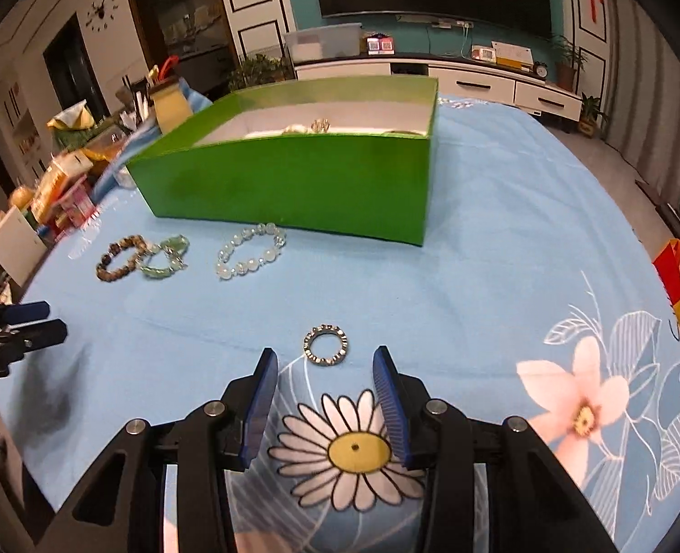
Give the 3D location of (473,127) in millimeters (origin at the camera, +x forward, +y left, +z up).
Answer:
(306, -181, 199)

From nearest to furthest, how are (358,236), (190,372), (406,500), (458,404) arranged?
(406,500)
(458,404)
(190,372)
(358,236)

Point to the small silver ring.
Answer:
(326,346)

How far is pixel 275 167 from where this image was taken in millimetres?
161

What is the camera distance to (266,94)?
30.9 cm

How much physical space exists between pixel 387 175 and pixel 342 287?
0.223 ft

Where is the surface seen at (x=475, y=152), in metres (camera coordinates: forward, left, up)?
(0.256, -0.148, 0.134)

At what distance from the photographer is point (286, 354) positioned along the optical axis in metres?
0.14

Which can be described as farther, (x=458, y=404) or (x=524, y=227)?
(x=524, y=227)

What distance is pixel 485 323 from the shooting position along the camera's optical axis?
0.14 metres

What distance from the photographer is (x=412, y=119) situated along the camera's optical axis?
0.28 m

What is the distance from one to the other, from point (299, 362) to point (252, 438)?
0.07 meters

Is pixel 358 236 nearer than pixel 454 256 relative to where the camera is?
No

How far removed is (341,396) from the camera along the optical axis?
12.1cm

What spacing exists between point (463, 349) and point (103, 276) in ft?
0.98

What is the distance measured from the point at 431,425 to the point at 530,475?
3.4cm

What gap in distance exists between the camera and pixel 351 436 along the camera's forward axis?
0.11 metres

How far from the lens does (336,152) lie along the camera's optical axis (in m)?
0.14
